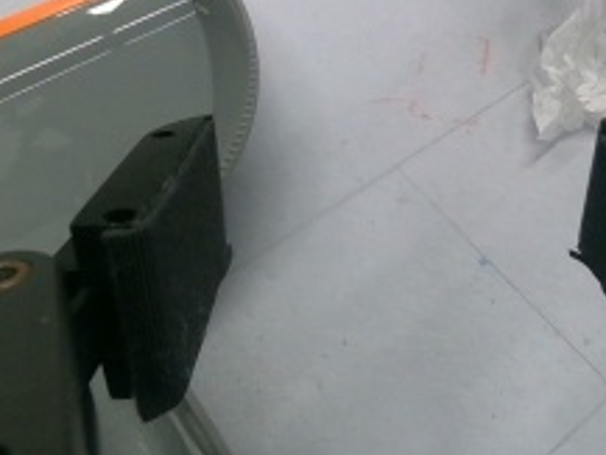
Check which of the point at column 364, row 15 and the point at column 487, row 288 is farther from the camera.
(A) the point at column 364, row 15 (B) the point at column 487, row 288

A

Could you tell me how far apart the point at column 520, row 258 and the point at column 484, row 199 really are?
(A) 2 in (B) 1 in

B

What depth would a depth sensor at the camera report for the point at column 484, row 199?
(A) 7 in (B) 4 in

A

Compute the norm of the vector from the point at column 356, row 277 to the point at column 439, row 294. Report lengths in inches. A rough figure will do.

1 in.

